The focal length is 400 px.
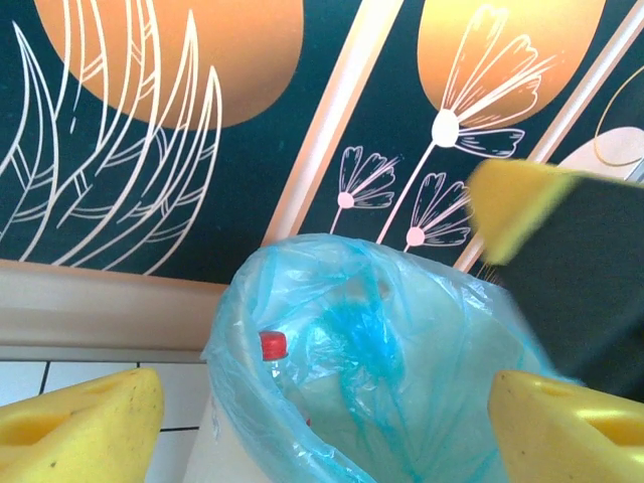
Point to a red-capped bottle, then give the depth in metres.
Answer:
(273, 345), 0.347 metres

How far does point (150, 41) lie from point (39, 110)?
120 mm

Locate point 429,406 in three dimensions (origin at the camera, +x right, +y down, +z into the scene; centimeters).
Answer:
(10.9, 16.1, 39.4)

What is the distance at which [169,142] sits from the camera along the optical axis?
0.42 metres

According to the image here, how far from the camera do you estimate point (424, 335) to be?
0.40 meters

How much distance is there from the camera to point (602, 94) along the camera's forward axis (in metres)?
0.57

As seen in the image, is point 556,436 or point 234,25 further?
point 234,25

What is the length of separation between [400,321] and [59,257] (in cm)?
38.6

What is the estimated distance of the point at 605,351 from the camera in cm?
11.0

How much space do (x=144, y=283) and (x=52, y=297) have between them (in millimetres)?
104

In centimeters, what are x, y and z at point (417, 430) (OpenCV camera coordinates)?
(9.8, 18.8, 39.9)

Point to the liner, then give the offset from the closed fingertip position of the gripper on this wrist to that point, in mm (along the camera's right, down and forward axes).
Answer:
[403,342], offset (83, 66, 311)

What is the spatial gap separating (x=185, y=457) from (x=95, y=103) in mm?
386

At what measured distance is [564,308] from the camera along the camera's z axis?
111mm

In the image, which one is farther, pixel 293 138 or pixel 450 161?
pixel 450 161

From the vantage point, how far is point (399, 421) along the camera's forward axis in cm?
40.6

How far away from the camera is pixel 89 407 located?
0.07m

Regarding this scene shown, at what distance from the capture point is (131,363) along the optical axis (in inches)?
20.36

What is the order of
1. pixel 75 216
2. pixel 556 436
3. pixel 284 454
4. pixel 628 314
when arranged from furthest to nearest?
1. pixel 75 216
2. pixel 284 454
3. pixel 628 314
4. pixel 556 436
